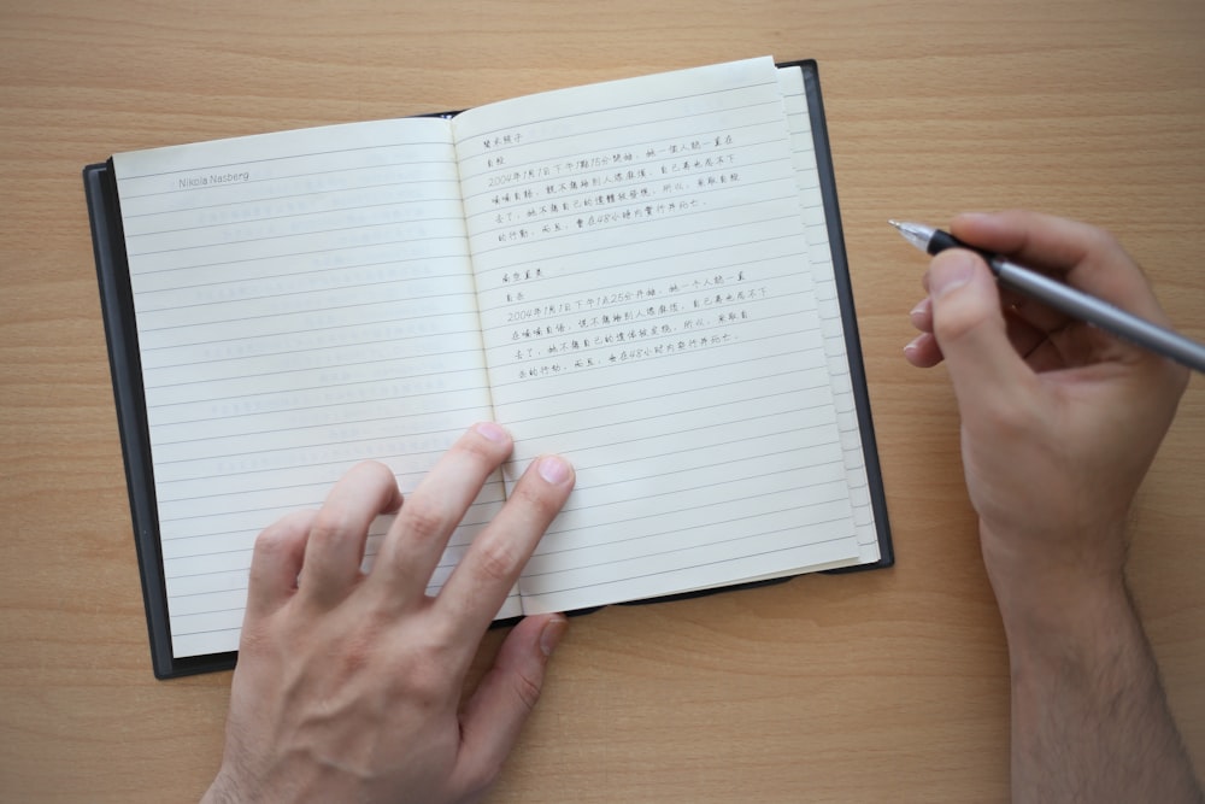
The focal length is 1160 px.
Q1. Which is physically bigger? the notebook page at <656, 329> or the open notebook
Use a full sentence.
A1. Setting the notebook page at <656, 329> against the open notebook, the bigger one is the open notebook.

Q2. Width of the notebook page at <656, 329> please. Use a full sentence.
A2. The physical width of the notebook page at <656, 329> comes out to 11.2 cm.

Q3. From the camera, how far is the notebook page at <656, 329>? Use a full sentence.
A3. The z-distance from the camera to the notebook page at <656, 329> is 39.9 cm.

